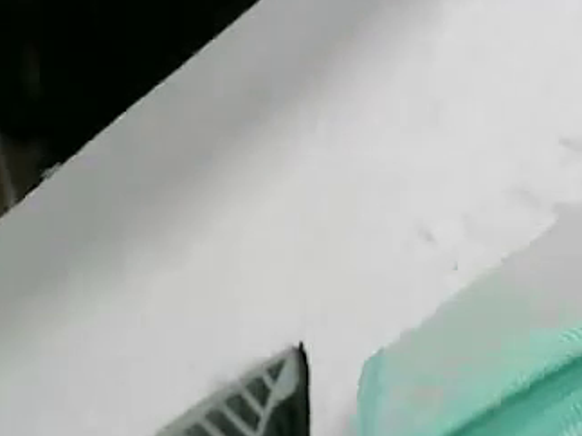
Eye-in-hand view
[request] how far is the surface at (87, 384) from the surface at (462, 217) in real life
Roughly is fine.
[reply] approximately 21 cm
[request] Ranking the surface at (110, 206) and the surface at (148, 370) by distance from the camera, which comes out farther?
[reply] the surface at (110, 206)
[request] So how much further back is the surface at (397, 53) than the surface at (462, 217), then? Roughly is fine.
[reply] approximately 8 cm
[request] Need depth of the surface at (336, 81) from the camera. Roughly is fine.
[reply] approximately 44 cm
